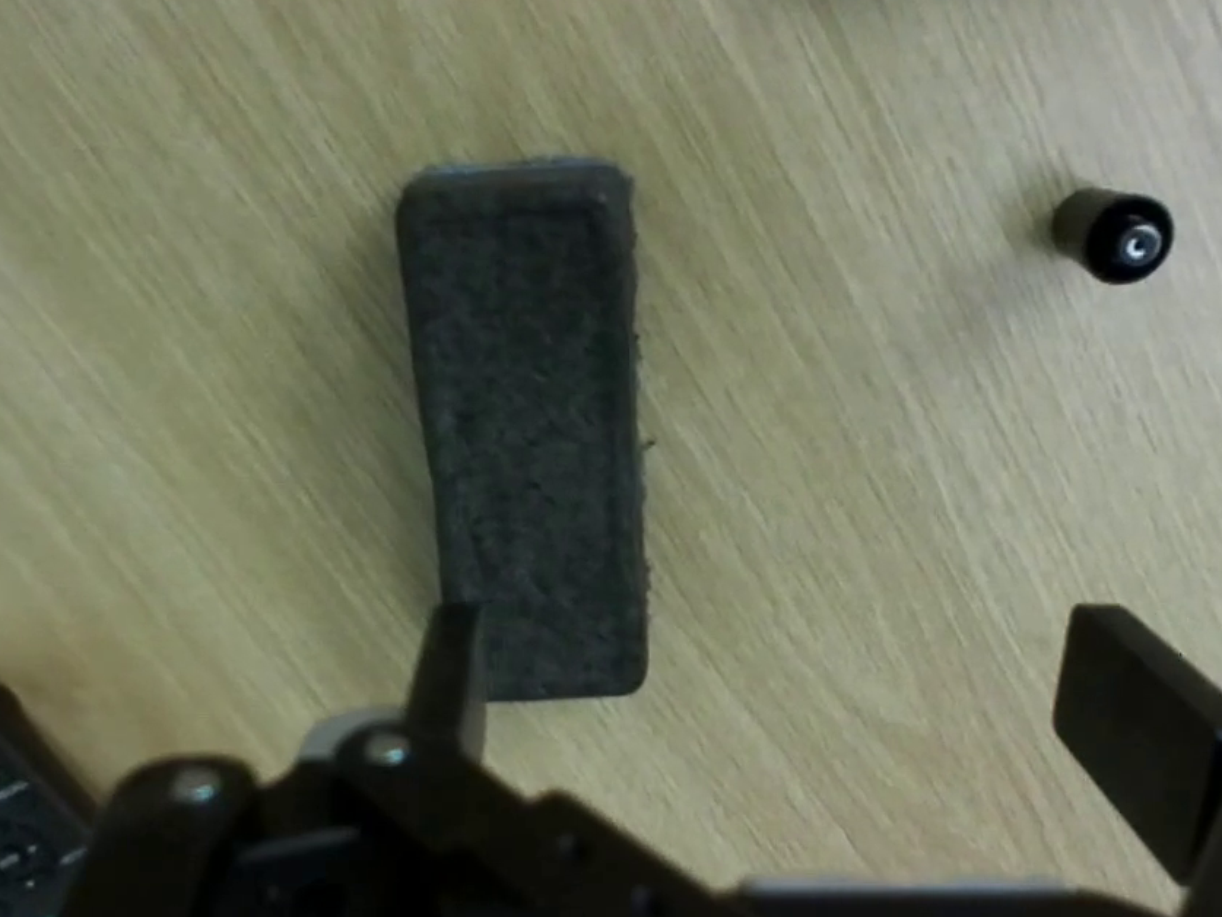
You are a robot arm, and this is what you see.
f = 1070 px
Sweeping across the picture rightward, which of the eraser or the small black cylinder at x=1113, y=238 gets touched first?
The eraser.
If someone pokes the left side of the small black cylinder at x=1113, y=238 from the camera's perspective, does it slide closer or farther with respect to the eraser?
Farther.
